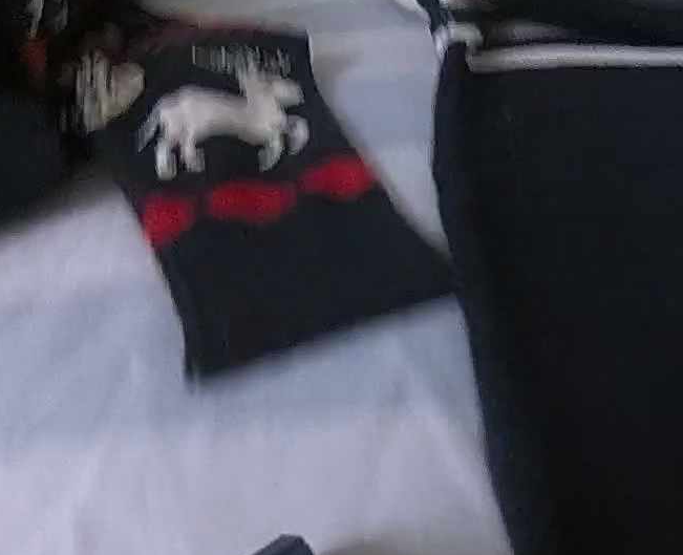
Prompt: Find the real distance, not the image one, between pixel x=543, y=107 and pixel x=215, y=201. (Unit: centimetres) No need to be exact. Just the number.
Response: 13

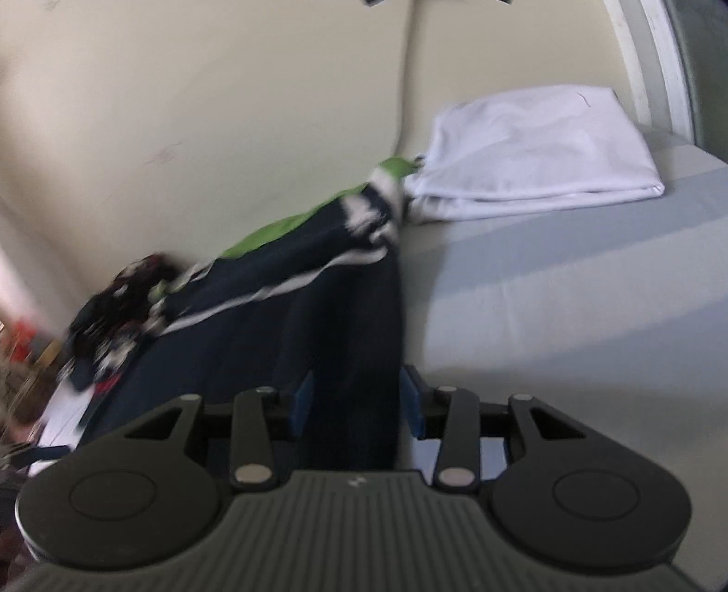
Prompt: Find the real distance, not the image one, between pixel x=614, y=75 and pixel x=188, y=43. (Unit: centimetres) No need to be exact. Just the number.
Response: 60

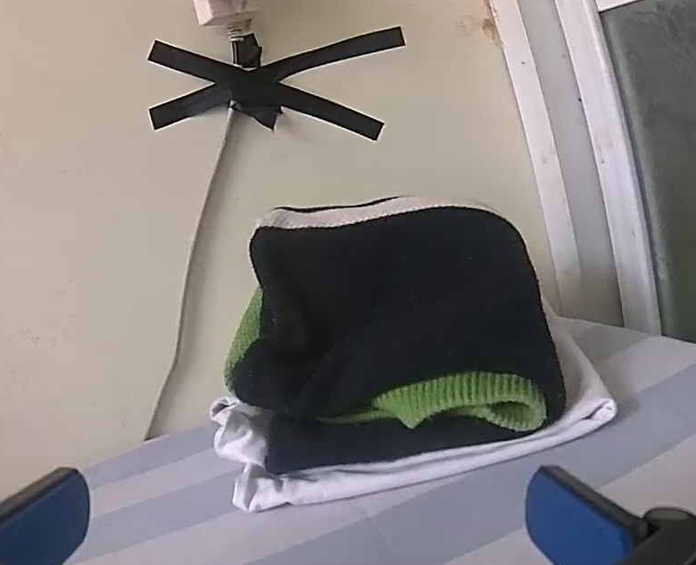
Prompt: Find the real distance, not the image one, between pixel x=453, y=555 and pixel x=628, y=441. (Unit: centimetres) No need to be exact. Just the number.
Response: 11

